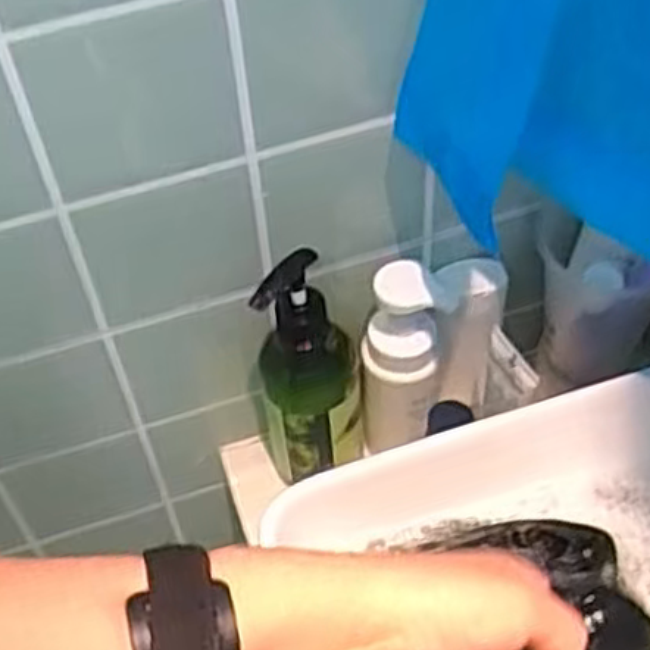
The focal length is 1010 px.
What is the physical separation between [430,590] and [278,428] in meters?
0.282

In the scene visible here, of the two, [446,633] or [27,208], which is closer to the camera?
[446,633]

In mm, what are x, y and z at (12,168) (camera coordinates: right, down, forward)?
(-144, -72, 468)

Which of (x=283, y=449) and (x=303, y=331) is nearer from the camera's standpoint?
(x=303, y=331)

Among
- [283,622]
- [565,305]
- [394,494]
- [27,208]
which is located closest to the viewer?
[283,622]

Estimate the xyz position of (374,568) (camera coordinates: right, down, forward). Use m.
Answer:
(0.017, 0.086, 0.354)

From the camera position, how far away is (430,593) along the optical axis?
354 millimetres

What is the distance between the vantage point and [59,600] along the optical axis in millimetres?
323

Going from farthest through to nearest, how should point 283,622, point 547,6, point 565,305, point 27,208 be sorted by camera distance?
1. point 565,305
2. point 27,208
3. point 547,6
4. point 283,622

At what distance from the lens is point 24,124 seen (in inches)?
17.84

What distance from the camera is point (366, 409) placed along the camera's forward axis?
624 mm

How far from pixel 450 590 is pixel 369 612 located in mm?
30

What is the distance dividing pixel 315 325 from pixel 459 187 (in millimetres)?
138

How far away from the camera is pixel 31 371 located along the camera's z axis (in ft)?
1.902

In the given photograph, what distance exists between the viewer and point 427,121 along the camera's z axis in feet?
1.553

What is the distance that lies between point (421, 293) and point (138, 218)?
0.524 ft

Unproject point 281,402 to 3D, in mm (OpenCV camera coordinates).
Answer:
(-26, 46, 598)

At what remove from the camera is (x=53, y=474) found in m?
0.650

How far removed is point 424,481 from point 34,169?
0.255 metres

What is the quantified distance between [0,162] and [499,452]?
297 millimetres

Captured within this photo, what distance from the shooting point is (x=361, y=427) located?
629 millimetres

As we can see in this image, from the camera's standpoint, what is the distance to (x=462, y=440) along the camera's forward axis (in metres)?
0.545

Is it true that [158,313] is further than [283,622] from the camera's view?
Yes
